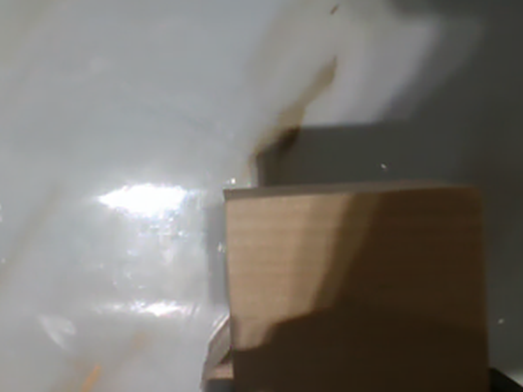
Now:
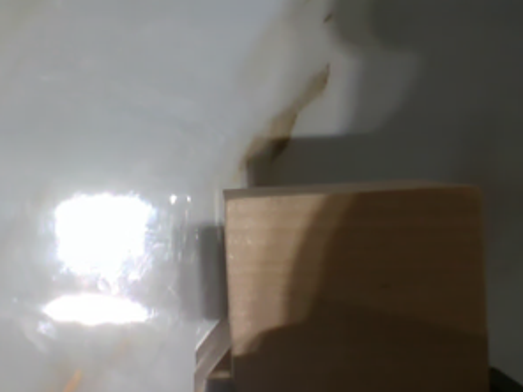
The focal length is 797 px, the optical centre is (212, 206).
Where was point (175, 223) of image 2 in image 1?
[186, 219]
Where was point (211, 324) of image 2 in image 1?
[223, 317]
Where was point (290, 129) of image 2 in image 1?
[299, 123]
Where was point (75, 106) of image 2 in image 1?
[84, 108]
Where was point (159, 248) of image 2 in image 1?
[171, 244]
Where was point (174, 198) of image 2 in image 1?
[184, 194]
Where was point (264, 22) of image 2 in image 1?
[268, 17]
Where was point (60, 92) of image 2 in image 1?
[70, 95]
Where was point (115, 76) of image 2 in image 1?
[123, 77]
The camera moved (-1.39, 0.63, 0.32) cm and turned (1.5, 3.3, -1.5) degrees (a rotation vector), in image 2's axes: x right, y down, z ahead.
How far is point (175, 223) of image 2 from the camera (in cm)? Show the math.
Same point in image 1: (186, 219)
Lens distortion: small
Without the rotation = (186, 219) rotated by (-1.5, -3.3, 1.5) degrees = (139, 239)
Disparity in x = 139 - 175 = -36 px
Pixels from centre = 139 - 212 = -73 px
Depth = (focal length · move right - pixels from centre · move ahead) / disparity = (797 · (-1.39) - (-73) · 0.32) / (-36) = (-1107.83 - (-23.36)) / (-36) = -1084.47 / (-36) = 30.1 cm
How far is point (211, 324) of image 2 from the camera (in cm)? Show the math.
Same point in image 1: (223, 317)
Lens distortion: small
Without the rotation = (223, 317) rotated by (-1.5, -3.3, 1.5) degrees = (174, 338)
Disparity in x = 174 - 211 = -37 px
Pixels from centre = 174 - 212 = -38 px
Depth = (focal length · move right - pixels from centre · move ahead) / disparity = (797 · (-1.39) - (-38) · 0.32) / (-37) = (-1107.83 - (-12.16)) / (-37) = -1095.67 / (-37) = 29.6 cm
